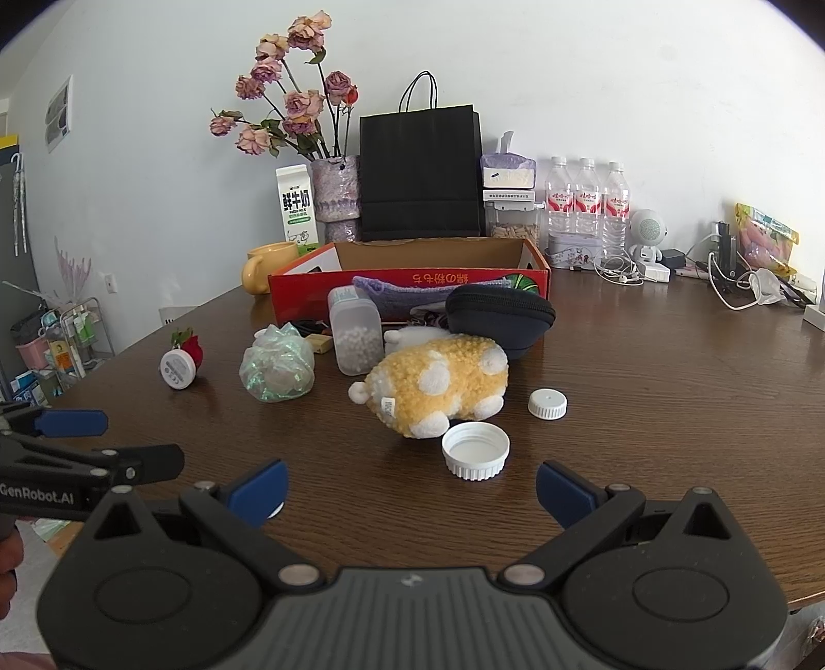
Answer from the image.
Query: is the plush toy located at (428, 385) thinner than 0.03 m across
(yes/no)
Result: no
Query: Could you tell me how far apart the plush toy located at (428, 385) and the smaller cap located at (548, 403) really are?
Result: 0.103 m
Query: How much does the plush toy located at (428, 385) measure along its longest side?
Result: 0.095 m
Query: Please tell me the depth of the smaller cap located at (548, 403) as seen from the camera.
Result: 0.268 m
